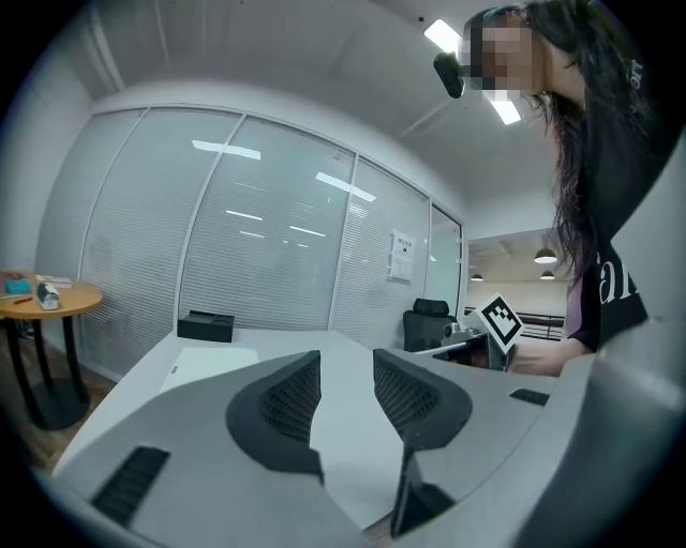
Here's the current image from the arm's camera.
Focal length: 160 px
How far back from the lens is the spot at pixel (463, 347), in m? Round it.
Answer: 0.14
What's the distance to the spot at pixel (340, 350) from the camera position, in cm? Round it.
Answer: 80
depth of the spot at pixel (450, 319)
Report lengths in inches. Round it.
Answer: 52
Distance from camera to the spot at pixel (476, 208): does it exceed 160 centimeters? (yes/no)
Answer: Yes
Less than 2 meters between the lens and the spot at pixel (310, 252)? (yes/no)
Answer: Yes
